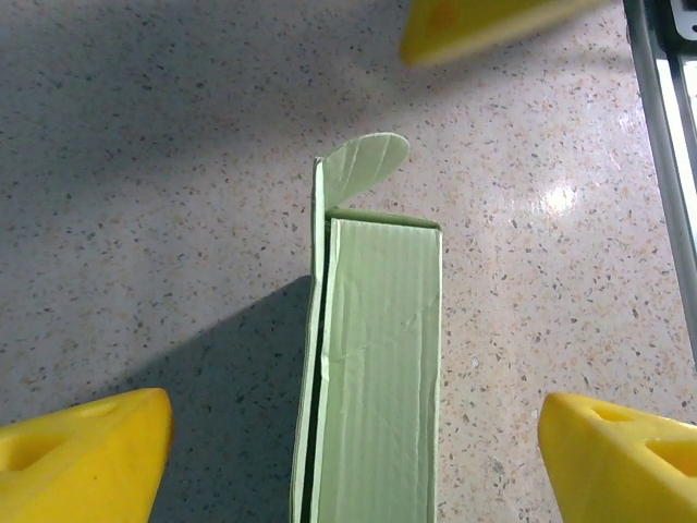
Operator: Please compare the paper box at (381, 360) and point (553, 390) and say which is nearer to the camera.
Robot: the paper box at (381, 360)
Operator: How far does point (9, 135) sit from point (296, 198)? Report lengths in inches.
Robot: 6.8 inches
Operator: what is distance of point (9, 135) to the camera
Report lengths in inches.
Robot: 9.7 inches
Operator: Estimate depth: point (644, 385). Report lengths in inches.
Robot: 9.2 inches
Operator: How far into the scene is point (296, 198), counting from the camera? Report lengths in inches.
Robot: 9.8 inches
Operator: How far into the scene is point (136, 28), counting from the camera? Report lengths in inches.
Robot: 10.6 inches
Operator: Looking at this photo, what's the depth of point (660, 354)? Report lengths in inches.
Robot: 9.4 inches
